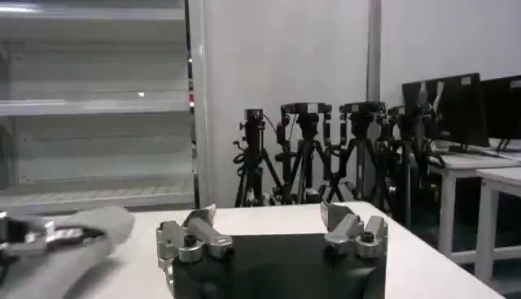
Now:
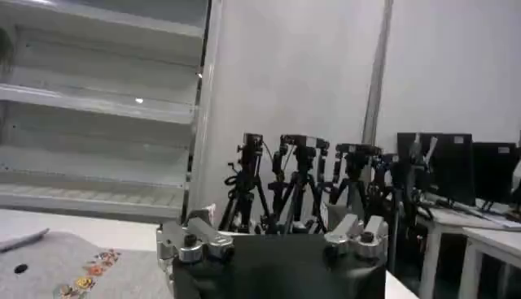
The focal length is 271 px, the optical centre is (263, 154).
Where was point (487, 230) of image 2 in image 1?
[503, 168]
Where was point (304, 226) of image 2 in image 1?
[317, 192]
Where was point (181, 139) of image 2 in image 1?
[182, 126]
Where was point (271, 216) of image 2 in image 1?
[283, 186]
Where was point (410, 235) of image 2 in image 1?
[424, 185]
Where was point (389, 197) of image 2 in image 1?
[399, 151]
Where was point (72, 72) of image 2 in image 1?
[66, 77]
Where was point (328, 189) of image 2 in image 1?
[337, 152]
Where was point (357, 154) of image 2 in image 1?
[361, 113]
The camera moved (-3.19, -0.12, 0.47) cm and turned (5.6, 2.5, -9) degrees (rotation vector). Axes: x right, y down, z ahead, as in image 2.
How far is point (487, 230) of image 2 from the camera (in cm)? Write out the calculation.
Match in image 1: (503, 168)
Lens distortion: small
Corrected for the turn = (503, 168) rotated by (-5.6, -2.5, 9) degrees = (479, 230)
Shift in x = 479 - 487 = -8 px, too small to triangulate
Depth by eye ≈ 115.0 cm
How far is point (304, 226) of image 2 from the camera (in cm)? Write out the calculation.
Match in image 1: (317, 192)
Lens distortion: small
Corrected for the turn = (317, 192) rotated by (-5.6, -2.5, 9) degrees = (297, 226)
Shift in x = 297 - 304 = -7 px, too small to triangulate
Depth by eye ≈ 134.5 cm
